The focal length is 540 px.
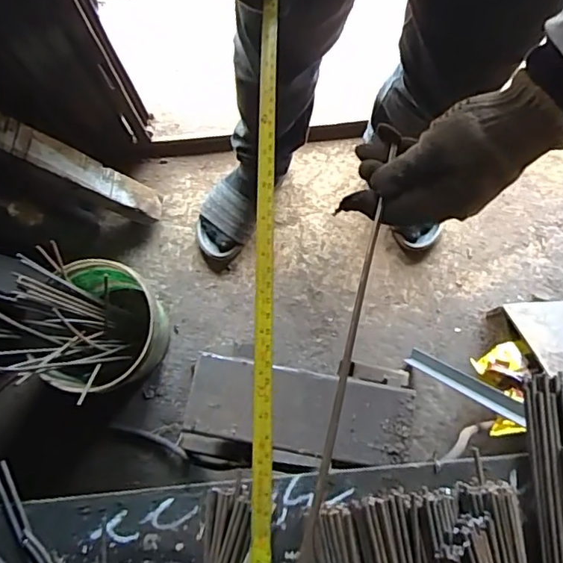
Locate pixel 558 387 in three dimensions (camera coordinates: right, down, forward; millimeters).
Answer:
(269, 99, 547)

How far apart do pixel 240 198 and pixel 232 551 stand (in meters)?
0.58

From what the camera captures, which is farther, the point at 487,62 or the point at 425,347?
the point at 425,347

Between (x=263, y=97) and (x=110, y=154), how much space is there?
68.2cm

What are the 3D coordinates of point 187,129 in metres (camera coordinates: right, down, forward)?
(-0.197, -0.319, 1.078)

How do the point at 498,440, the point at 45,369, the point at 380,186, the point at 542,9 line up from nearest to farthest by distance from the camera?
1. the point at 380,186
2. the point at 542,9
3. the point at 45,369
4. the point at 498,440

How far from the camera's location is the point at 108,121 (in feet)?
3.13

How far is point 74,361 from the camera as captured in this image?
0.81 meters

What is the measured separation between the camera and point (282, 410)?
2.276 feet

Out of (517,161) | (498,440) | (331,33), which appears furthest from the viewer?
(498,440)

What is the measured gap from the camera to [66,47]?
69.3cm

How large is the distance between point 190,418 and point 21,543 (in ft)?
0.69

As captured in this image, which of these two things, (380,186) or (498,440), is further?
(498,440)

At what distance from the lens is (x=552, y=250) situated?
3.362 feet

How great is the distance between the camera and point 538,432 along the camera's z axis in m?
0.55

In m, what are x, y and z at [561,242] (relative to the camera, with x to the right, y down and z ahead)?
(0.530, -0.080, 1.027)

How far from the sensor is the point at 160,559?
0.57 m

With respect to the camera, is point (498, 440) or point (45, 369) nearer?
point (45, 369)

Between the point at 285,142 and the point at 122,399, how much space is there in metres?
0.52

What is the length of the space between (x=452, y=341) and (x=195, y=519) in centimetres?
58.4

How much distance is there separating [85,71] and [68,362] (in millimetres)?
430

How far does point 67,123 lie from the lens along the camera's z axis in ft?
2.94

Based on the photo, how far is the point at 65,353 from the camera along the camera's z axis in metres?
0.80
